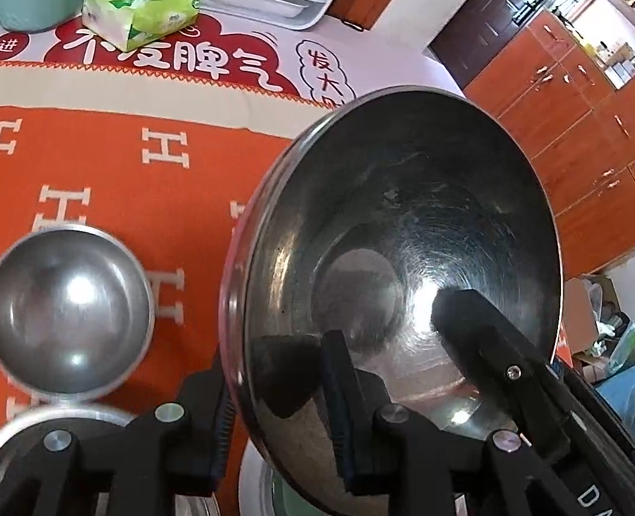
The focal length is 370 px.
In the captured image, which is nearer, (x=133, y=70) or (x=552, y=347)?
(x=552, y=347)

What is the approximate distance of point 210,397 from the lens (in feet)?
0.273

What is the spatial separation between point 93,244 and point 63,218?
80mm

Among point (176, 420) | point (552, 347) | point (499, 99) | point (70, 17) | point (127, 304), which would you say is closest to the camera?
point (176, 420)

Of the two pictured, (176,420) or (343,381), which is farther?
(343,381)

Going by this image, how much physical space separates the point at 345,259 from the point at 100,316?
160mm

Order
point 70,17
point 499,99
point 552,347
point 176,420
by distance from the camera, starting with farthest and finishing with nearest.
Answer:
1. point 499,99
2. point 70,17
3. point 552,347
4. point 176,420

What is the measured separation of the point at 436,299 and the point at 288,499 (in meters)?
0.161

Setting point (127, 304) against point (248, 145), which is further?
point (248, 145)

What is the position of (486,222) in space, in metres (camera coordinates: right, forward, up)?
(0.067, 0.137, 0.013)

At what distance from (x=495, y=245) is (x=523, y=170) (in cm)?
3.2

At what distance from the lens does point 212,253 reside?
11.96 inches

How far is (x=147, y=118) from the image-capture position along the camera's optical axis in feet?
1.077

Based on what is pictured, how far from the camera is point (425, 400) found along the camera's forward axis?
14.4 centimetres

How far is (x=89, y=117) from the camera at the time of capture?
0.297m

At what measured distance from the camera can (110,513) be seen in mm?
46

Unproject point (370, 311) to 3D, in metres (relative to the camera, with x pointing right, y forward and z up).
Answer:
(0.022, 0.152, -0.022)

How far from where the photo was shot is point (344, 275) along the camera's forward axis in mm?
149

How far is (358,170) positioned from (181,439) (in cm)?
10.3

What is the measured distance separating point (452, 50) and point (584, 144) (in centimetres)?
177.2

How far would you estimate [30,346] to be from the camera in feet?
0.559

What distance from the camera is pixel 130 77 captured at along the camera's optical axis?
34.0 centimetres

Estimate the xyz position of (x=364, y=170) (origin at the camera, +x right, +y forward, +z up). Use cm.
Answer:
(1.7, 13.2, 3.1)
